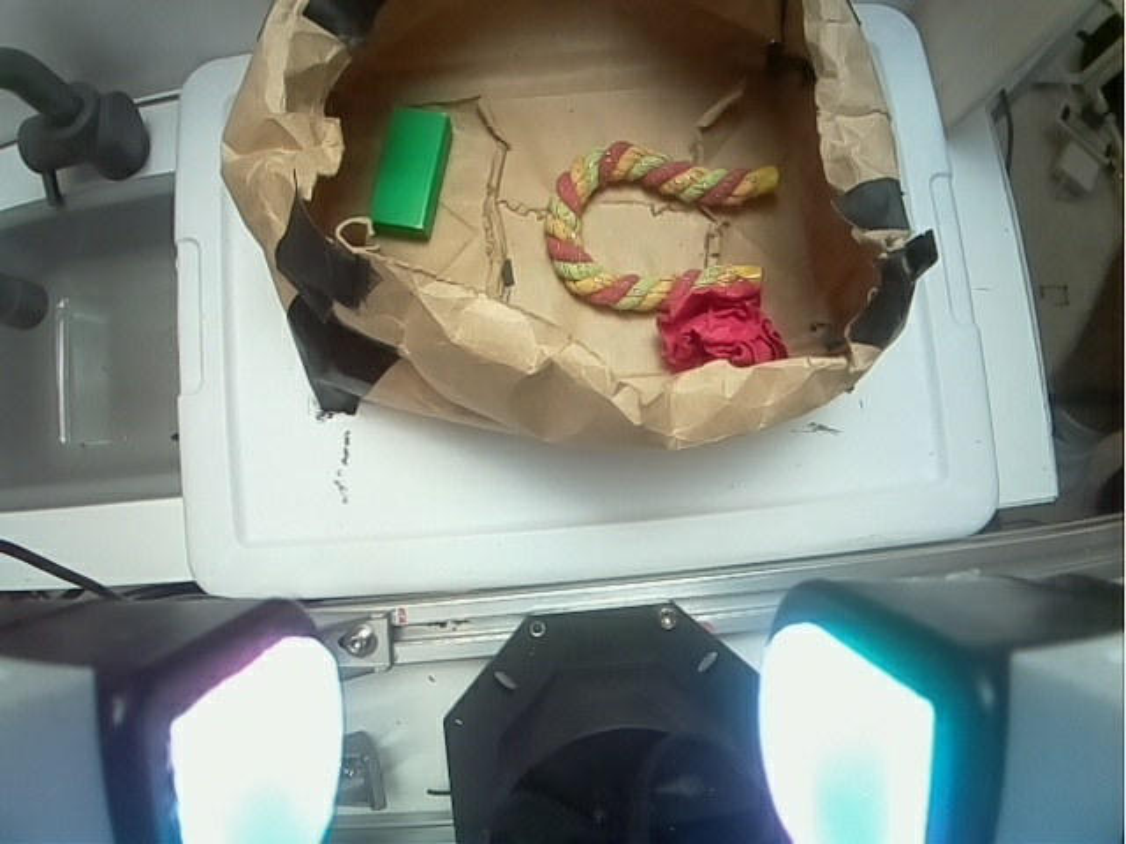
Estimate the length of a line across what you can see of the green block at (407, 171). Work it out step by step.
Actual span ≈ 3.2 cm
Edge pixels: (379, 165), (442, 179)
Span in pixels = √((442 - 379)² + (179 - 165)²) = 65 px
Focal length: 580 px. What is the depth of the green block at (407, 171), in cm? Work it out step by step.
Distance = focal length × actual span / span in pixels = 580 × 3.2 / 65 = 28.6 cm
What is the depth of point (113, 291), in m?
0.30
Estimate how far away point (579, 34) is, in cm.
29.1
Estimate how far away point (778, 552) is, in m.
0.28
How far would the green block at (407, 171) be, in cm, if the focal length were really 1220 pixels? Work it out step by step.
Distance = focal length × actual span / span in pixels = 1220 × 3.2 / 65 = 60.1 cm
